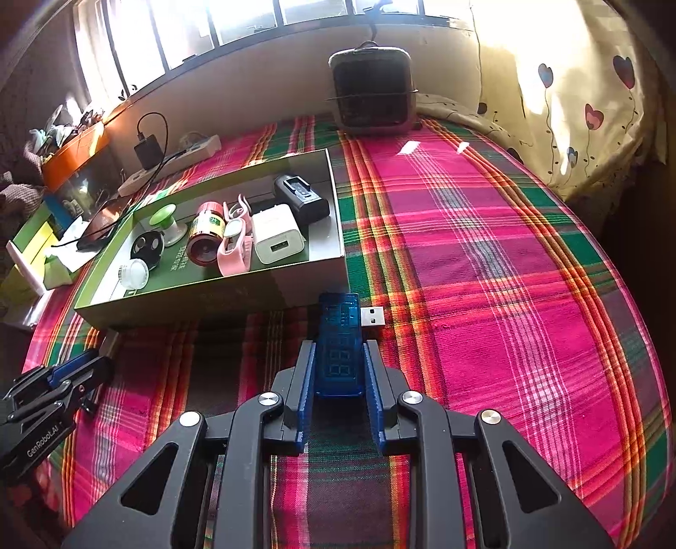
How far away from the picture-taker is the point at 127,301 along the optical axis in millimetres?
136

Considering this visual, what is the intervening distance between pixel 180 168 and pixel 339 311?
0.466 m

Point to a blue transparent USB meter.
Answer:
(340, 351)

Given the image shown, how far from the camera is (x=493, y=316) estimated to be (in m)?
0.130

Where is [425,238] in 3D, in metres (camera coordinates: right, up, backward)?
(0.064, 0.032, -0.177)

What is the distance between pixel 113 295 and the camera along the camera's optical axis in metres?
0.193

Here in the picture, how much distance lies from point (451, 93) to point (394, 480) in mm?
616

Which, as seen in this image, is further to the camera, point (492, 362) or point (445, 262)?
point (445, 262)

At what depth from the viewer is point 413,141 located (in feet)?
0.986

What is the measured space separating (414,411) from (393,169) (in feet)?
0.786

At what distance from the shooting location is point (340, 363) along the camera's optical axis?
118 millimetres

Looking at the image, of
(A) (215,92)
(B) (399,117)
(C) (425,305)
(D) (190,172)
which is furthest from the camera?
(A) (215,92)

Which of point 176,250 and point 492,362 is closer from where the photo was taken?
point 492,362

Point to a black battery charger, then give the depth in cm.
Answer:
[302,197], 19.4 cm

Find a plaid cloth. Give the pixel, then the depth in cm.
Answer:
(486,254), 15.9 cm

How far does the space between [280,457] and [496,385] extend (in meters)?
0.112

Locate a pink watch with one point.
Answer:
(235, 249)

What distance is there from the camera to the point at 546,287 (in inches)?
5.22

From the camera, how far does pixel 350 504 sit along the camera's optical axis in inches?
3.26

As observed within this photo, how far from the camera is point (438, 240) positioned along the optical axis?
6.83 inches

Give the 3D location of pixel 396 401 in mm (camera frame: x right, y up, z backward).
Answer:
(20, -39, -78)

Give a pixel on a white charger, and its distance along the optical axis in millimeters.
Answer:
(277, 237), 169 millimeters

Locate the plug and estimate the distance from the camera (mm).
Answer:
(374,317), 139 mm
